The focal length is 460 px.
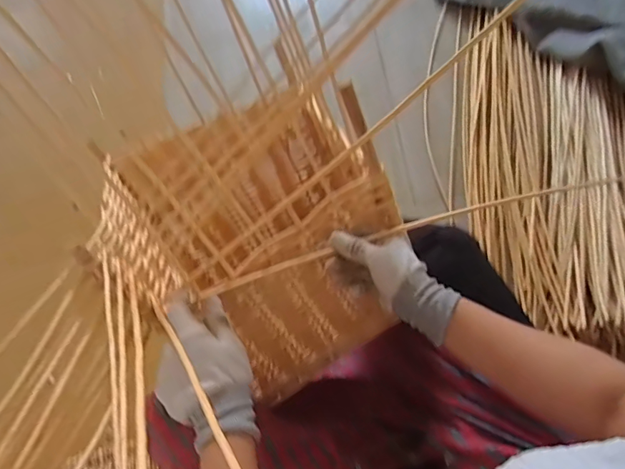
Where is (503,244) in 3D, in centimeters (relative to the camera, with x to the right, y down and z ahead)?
(42.8, 2.3, 98.8)

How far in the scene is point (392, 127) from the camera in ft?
3.783

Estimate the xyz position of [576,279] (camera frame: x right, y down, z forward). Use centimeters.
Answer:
(55.1, 9.5, 89.8)

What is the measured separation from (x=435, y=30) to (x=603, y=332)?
0.893 meters

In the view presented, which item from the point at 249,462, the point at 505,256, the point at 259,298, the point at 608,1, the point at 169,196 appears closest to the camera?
the point at 249,462

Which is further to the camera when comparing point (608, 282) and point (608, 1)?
point (608, 1)

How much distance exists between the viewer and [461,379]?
0.566 metres

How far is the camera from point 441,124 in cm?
116.0

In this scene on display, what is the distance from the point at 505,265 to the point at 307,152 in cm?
51.1

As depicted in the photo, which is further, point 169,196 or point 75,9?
point 75,9

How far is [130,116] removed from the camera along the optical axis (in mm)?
1895

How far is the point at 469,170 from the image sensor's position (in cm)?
109.1

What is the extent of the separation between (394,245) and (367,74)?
2.930ft

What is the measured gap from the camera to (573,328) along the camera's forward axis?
855 millimetres

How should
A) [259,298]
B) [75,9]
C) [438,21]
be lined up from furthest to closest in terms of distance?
[75,9] > [438,21] > [259,298]

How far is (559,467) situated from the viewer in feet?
0.900

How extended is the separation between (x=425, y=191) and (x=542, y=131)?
322mm

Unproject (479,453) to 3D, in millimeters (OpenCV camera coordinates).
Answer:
(199, 260, 500)

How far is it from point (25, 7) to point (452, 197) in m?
1.542

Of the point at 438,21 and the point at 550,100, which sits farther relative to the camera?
the point at 438,21

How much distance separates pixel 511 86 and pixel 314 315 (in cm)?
89.1

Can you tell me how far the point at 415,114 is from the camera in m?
1.172

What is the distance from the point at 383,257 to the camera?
19.36 inches
